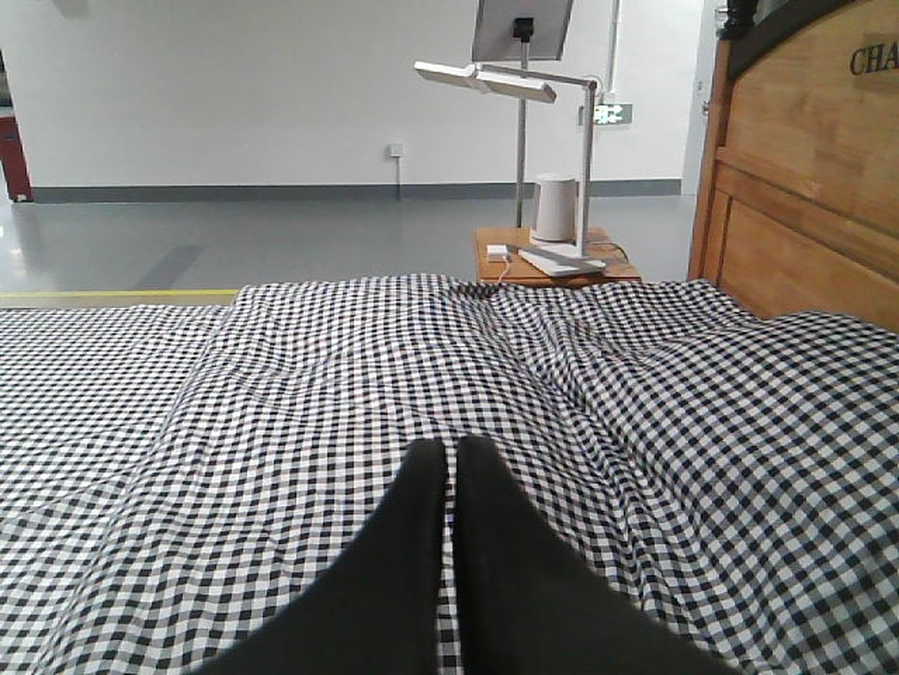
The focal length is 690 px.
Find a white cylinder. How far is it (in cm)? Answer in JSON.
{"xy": [555, 207], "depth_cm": 191.2}
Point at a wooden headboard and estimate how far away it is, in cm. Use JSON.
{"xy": [801, 168], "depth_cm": 114.0}
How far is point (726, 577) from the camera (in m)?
0.682
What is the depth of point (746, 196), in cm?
134.1
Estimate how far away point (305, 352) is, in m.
1.175
